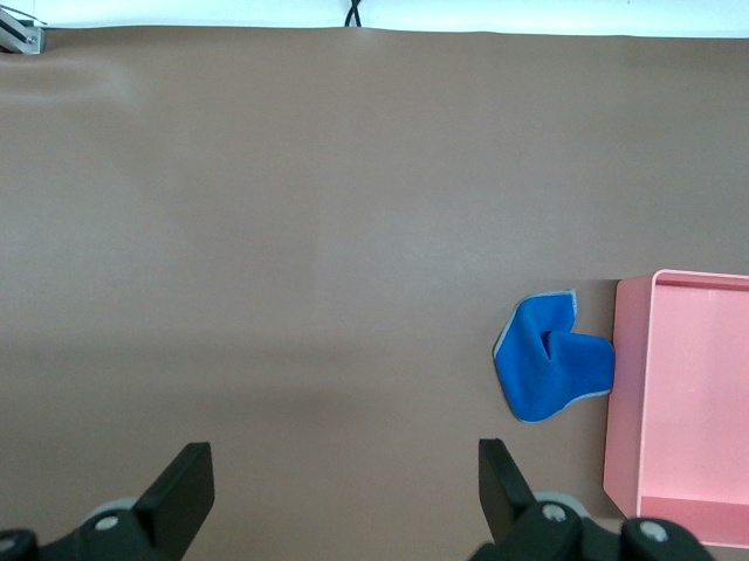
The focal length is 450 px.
Q: With the camera turning rightward, would whatever is at the centre of the current view leave the shot later or earlier than the blue fabric at (552, 367)?
A: earlier
Q: Would shoving the pink bin at (677, 435) leftward bring it closer to the middle of the picture?
A: yes
Q: Sliding the camera sideways to centre the pink bin at (677, 435), which way should it move, left or right?
A: right
